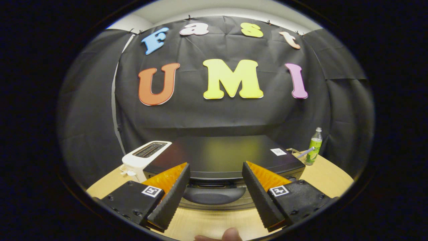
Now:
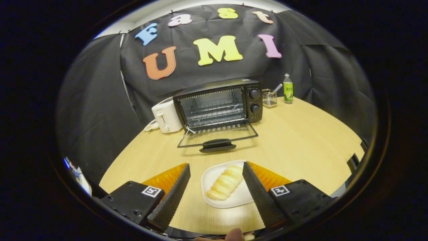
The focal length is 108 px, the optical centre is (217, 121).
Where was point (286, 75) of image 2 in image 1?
[318, 129]
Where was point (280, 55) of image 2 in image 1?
[306, 95]
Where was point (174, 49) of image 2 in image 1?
[177, 67]
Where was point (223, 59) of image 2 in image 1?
[237, 95]
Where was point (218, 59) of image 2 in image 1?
[232, 94]
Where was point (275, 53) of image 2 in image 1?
[301, 92]
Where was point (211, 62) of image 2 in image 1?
[220, 97]
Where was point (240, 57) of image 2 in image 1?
[261, 94]
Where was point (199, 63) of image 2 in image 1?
[205, 95]
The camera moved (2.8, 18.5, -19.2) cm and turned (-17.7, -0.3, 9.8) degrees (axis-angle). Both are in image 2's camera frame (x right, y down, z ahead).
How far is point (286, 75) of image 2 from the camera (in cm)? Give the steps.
Match in image 1: (318, 129)
Lens distortion: too large to triangulate
Depth by eye ≈ 48.6 cm
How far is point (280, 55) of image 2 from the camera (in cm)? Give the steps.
Match in image 1: (306, 95)
Lens distortion: too large to triangulate
Depth by eye ≈ 62.7 cm
